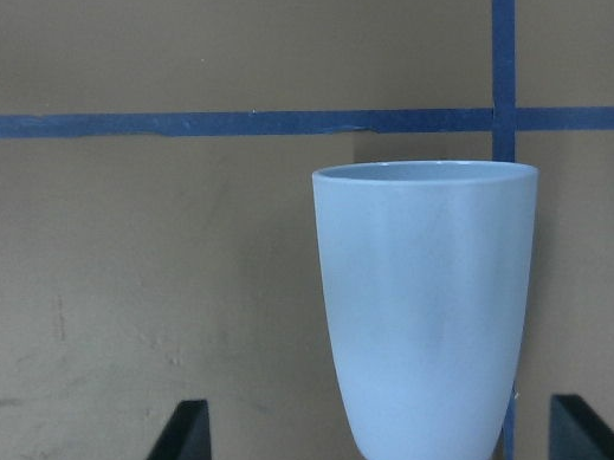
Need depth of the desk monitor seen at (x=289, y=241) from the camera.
I don't see a desk monitor.

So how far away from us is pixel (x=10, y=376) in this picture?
243 mm.

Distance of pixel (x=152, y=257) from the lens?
236 mm.

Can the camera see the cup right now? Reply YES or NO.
YES.

